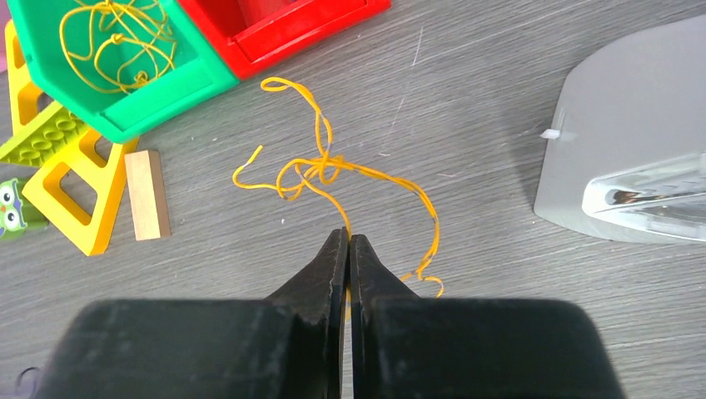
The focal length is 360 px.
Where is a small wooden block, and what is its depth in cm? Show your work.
Pixel: (146, 183)
Edge pixels: (141, 152), (153, 238)
Apparent span = √((153 - 141)² + (238 - 152)²) = 87 px
Physical span ≈ 7.4 cm
Distance from the camera = focal length · physical span / apparent span = 360 · 7.4 / 87 = 30.6 cm
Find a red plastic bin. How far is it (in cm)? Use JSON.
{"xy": [258, 31], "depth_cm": 23.7}
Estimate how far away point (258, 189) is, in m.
0.29
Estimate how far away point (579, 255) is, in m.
0.24
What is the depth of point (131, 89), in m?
0.30
